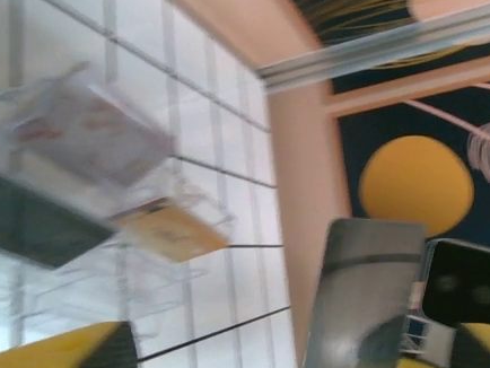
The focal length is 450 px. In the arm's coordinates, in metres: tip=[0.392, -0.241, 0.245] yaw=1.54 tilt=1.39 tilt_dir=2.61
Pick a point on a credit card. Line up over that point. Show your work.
Credit card: pixel (355, 336)
Going straight down, the gripper lands: left of the picture
Gap right in the picture ≈ 0.033 m
Gap up in the picture ≈ 0.009 m
Picture right, in the arm's axes = (cos(yaw), sin(yaw)) = (cos(1.54), sin(1.54)) = (0.031, 1.000)
Picture up, in the arm's axes = (-sin(yaw), cos(yaw)) = (-1.000, 0.031)
Move = gap right × picture right + gap up × picture up = 0.033 × (0.031, 1.000) + 0.009 × (-1.000, 0.031) = (-0.008, 0.033) m
Goal = tip + move = (0.392, -0.241) + (-0.008, 0.033) = (0.384, -0.208) m
Length of the move = √((-0.008)² + 0.033²) = 0.034 m
Lined up before the move (within 0.02 m)? 0.034 ≥ 0.02, so no
